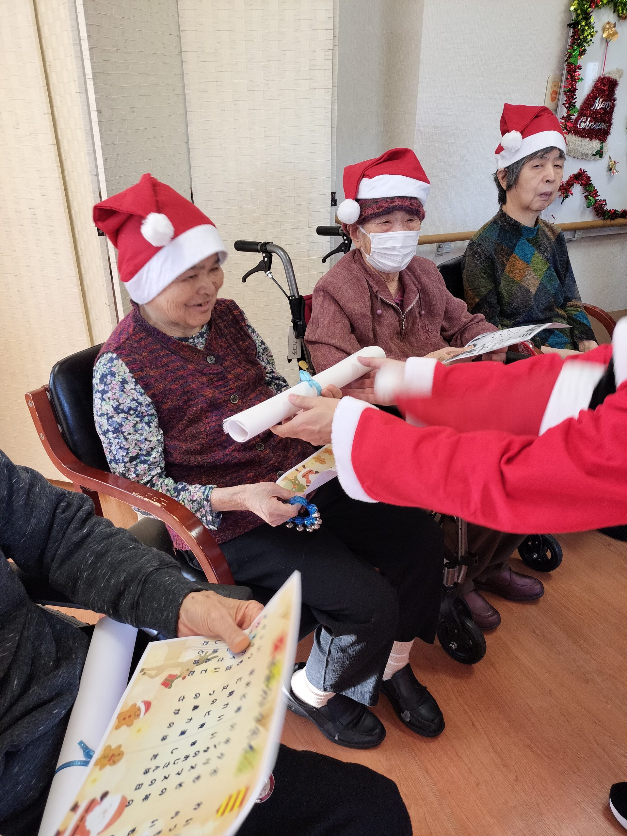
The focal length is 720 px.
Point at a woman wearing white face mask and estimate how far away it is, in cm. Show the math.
Location: (405, 325)
Opposite edges: (355, 165), (496, 626)
Size in the image = √((496 - 355)² + (626 - 165)²) = 482 px
Actual size ≈ 125.0 cm
Distance = focal length × actual size / size in the image = 720 × 125.0 / 482 = 186.7 cm
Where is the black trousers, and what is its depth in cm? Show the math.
Location: (353, 583)
Opposite edges: (264, 524), (431, 641)
Size in the image = √((431 - 264)² + (641 - 524)²) = 204 px
Actual size ≈ 40.5 cm
Distance = focal length × actual size / size in the image = 720 × 40.5 / 204 = 142.9 cm
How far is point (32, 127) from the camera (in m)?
1.874
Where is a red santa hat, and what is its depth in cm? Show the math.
Location: (155, 236)
Opposite edges: (102, 200), (221, 263)
Size in the image = √((221 - 102)² + (263 - 200)²) = 135 px
Actual size ≈ 25.2 cm
Distance = focal length × actual size / size in the image = 720 × 25.2 / 135 = 134.4 cm
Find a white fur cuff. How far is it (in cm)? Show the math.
Location: (346, 445)
Opposite edges: (345, 397), (351, 497)
Size in the image = √((351 - 345)² + (497 - 397)²) = 100 px
Actual size ≈ 16.3 cm
Distance = focal length × actual size / size in the image = 720 × 16.3 / 100 = 117.4 cm
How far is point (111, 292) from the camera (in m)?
1.955
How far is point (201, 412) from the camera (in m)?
1.437
